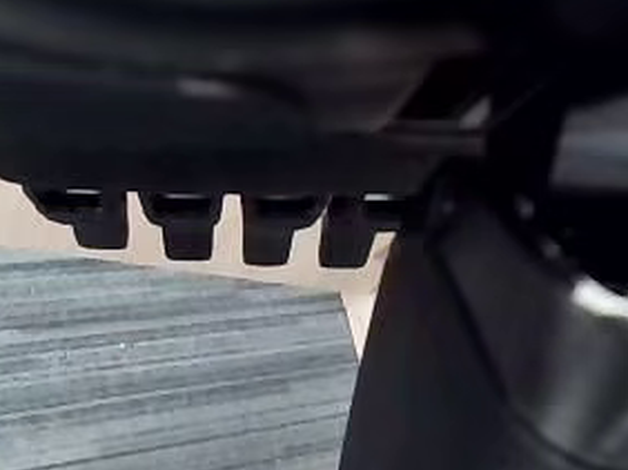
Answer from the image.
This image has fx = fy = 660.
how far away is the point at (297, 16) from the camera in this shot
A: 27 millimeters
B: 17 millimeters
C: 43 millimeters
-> C
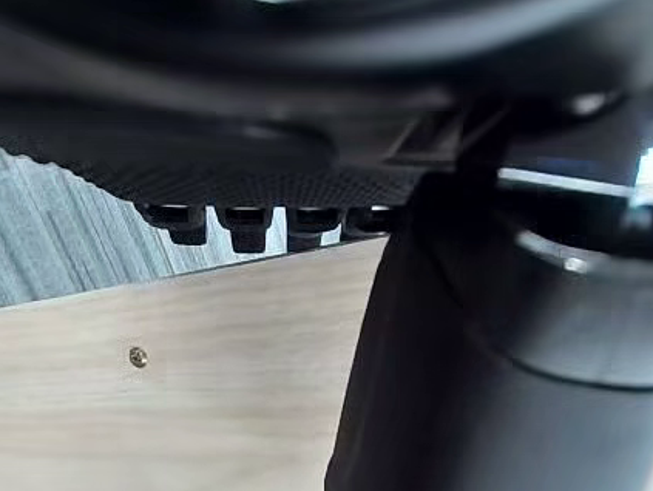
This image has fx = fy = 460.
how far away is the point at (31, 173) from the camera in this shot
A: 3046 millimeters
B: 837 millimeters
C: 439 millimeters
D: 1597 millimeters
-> B
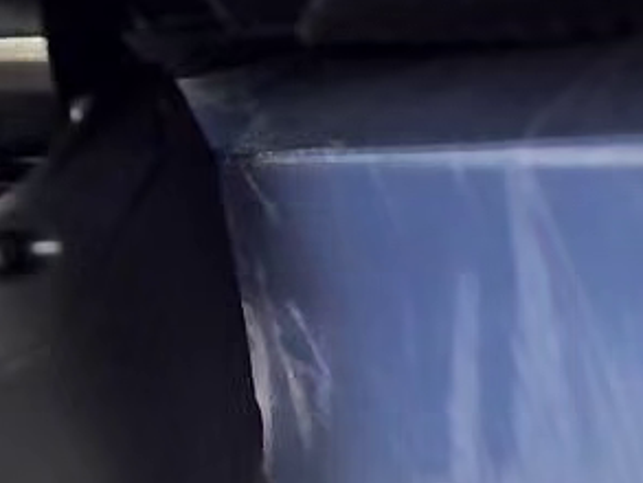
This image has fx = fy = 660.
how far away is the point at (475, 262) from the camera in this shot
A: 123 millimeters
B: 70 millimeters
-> B
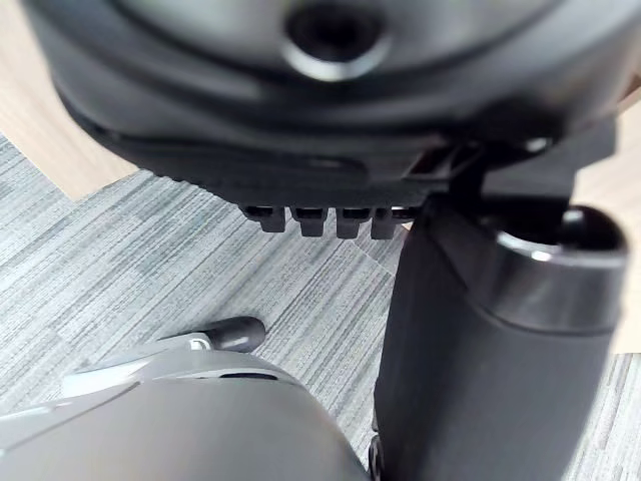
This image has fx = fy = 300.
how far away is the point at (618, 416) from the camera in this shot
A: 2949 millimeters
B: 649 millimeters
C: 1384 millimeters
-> B
